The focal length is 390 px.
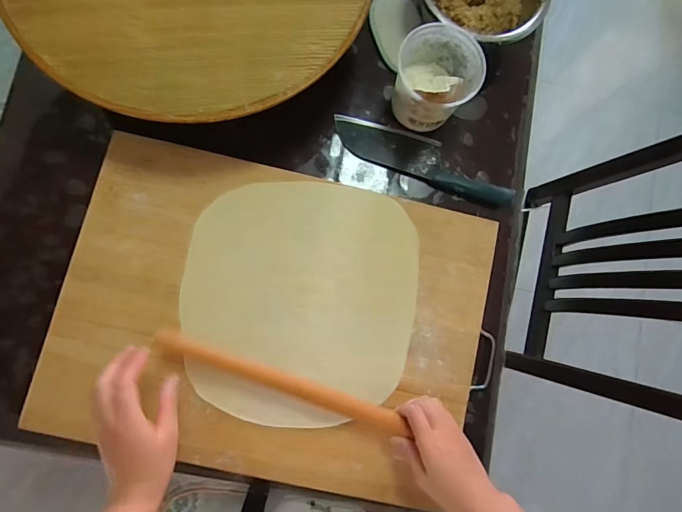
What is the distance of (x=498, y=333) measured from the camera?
1.919ft

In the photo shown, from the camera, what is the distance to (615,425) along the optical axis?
4.898 feet

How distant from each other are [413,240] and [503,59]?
0.346 m

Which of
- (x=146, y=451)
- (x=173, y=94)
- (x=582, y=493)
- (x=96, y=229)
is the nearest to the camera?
(x=146, y=451)

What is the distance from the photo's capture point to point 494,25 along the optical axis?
1.992 feet

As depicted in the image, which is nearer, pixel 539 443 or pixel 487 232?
pixel 487 232

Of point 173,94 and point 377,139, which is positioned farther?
point 377,139

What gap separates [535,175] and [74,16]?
5.174ft

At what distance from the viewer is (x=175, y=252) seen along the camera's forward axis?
53.0 cm

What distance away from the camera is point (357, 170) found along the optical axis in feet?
1.944

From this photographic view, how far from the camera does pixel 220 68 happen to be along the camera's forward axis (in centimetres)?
45.8

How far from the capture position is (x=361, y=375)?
530 millimetres

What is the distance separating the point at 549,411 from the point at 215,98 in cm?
171.5

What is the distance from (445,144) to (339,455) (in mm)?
485

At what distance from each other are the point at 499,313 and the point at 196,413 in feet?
1.474

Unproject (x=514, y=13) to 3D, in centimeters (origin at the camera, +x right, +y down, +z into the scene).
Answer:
(27.4, -38.3, 61.5)

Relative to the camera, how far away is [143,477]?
0.375m

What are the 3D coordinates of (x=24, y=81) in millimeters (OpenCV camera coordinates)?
(-464, -256, 570)

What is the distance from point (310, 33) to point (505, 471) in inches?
66.82

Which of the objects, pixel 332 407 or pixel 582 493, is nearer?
pixel 332 407

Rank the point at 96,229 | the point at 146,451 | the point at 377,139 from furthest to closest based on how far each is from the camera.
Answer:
1. the point at 377,139
2. the point at 96,229
3. the point at 146,451

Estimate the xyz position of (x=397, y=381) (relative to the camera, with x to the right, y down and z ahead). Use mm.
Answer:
(78, 173, 538)

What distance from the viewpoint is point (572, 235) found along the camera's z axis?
2.684 feet
